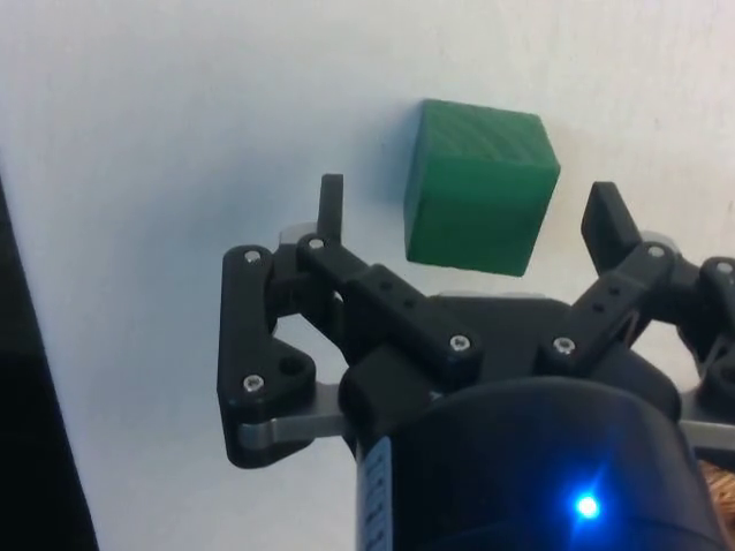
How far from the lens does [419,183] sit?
0.863 ft

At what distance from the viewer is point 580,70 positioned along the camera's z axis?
0.928 feet

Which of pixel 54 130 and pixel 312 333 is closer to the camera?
pixel 54 130

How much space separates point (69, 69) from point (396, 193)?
0.144 m

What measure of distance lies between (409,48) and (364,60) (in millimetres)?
18

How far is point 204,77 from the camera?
0.944 feet

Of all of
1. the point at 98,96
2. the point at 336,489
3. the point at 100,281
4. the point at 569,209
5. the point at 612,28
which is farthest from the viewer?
the point at 336,489

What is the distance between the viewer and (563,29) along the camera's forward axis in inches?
10.78

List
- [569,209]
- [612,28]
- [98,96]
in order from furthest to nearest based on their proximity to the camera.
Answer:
[569,209]
[98,96]
[612,28]

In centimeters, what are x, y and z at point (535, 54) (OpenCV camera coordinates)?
(6.6, -8.7, 28.0)

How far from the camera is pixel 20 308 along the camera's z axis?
0.358m

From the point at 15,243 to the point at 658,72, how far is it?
11.61 inches

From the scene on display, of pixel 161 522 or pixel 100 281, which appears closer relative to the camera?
pixel 100 281

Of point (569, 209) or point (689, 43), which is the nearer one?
point (689, 43)

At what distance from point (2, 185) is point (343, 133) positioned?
156 mm

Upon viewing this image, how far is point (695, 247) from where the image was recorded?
1.080ft

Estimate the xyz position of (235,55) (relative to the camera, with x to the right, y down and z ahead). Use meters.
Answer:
(-0.052, -0.087, 0.282)

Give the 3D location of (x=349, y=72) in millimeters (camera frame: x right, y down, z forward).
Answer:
(-7, -82, 285)

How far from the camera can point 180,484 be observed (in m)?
0.439

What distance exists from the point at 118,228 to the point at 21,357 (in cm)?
10.5

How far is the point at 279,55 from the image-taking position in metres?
0.282

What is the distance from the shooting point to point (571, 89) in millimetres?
287

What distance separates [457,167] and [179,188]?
133mm
